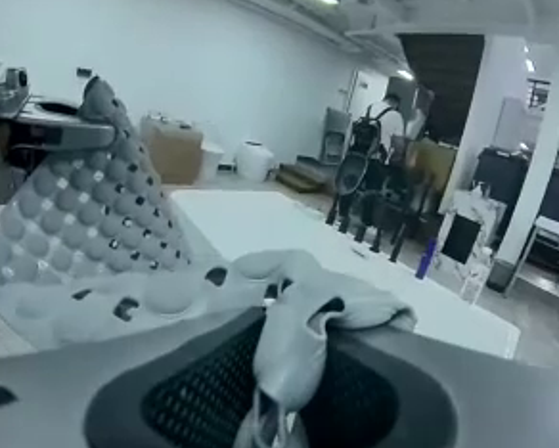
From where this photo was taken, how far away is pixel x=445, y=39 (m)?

I'd say 3.01 m.

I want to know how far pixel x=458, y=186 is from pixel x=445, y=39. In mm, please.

About 1987 mm.

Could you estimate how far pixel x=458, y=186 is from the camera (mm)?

Its depth is about 3089 mm.

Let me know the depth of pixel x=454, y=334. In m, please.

It's roughly 0.84 m from the lens.

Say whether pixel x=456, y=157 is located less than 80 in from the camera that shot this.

Nope.

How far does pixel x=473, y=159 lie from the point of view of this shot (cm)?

I'd say 309 cm.

